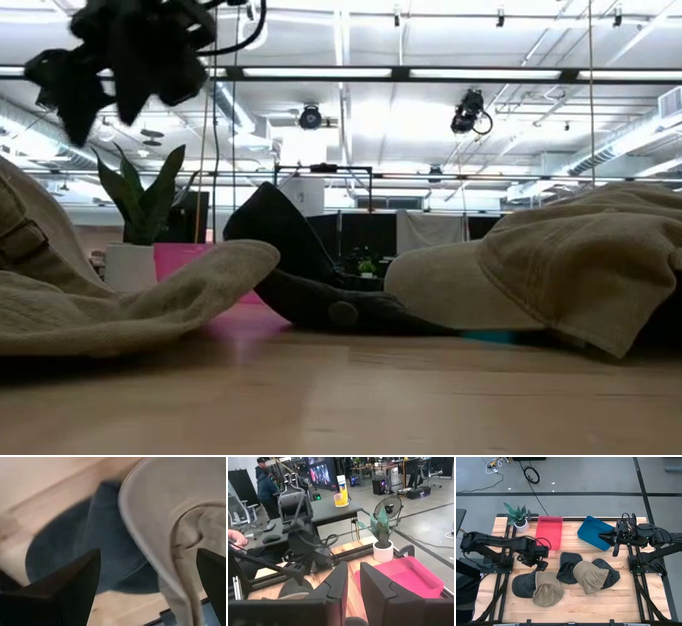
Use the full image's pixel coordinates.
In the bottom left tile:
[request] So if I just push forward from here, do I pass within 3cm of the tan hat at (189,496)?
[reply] no
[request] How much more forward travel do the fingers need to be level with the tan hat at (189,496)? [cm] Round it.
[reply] about 13cm
